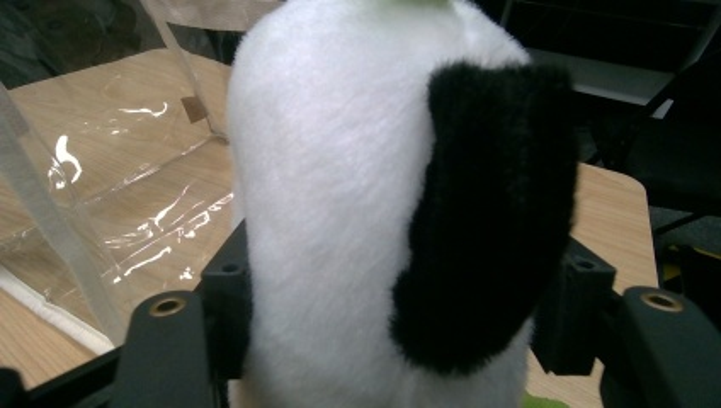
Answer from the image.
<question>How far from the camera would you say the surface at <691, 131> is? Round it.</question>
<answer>From the lens, the surface at <691, 131> is about 102 centimetres away.</answer>
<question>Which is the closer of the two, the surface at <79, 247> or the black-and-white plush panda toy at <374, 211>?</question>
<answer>Between the surface at <79, 247> and the black-and-white plush panda toy at <374, 211>, the one more in the foreground is the black-and-white plush panda toy at <374, 211>.</answer>
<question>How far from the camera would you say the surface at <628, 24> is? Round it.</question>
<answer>The range from the camera to the surface at <628, 24> is 154 centimetres.</answer>
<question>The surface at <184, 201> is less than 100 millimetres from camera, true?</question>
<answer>No.</answer>
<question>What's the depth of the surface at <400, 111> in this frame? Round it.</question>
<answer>The surface at <400, 111> has a depth from the camera of 6 centimetres.</answer>
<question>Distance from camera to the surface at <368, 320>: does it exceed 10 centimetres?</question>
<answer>No.</answer>
